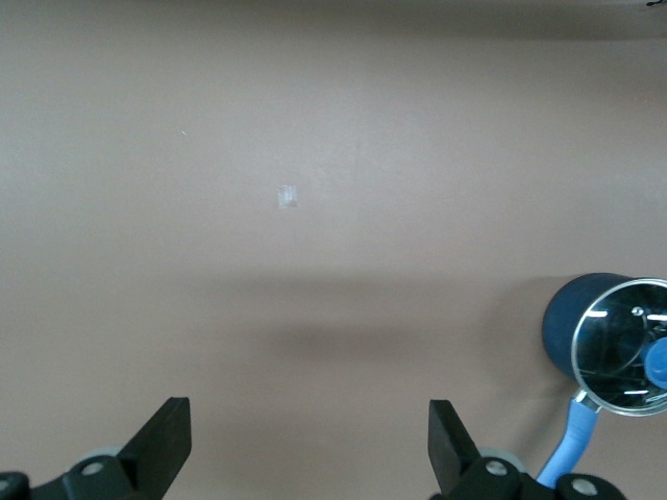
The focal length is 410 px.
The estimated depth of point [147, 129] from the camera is 53 centimetres.
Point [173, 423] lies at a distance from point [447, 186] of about 48 centimetres.
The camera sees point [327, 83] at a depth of 53 centimetres.
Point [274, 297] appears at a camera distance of 56 centimetres.
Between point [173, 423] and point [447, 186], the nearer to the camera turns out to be point [173, 423].
